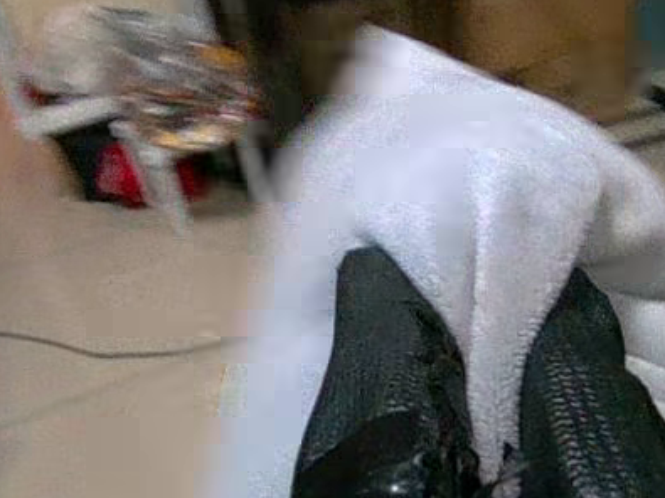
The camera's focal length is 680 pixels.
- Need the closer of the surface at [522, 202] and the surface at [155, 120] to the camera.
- the surface at [522, 202]
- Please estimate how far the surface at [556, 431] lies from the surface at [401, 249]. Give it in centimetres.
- 2.8 cm
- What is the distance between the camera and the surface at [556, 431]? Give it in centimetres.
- 5.8 cm
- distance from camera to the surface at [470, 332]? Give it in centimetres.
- 6.8 cm
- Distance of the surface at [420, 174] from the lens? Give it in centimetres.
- 8.3 cm
